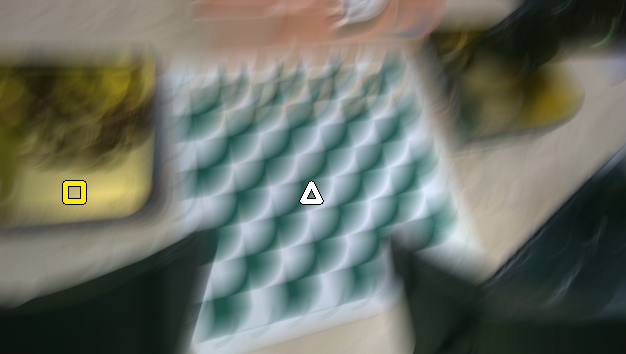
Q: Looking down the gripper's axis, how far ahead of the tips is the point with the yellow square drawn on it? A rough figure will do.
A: 131 mm
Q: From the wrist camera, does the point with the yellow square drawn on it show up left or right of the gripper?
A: Left
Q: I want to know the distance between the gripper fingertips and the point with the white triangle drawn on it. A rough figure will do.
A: 228 mm
